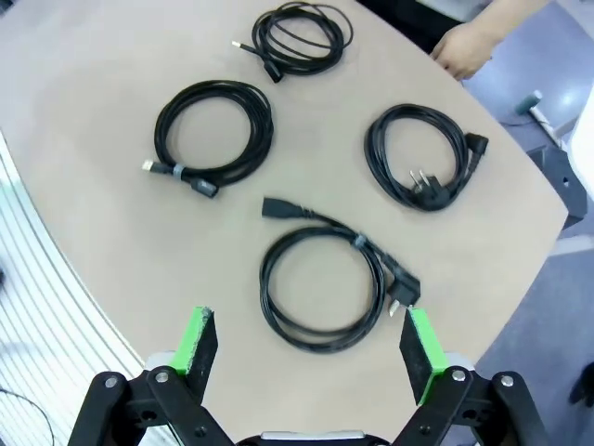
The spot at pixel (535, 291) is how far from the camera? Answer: About 1271 millimeters from the camera.
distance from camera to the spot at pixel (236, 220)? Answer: Estimated at 400 millimeters.
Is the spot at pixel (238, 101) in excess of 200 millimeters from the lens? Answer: Yes
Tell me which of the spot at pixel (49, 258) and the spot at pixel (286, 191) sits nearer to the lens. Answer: Looks like the spot at pixel (286, 191).
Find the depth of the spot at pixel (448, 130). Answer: That's 426 millimeters.
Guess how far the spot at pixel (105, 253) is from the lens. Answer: Its depth is about 386 millimeters.
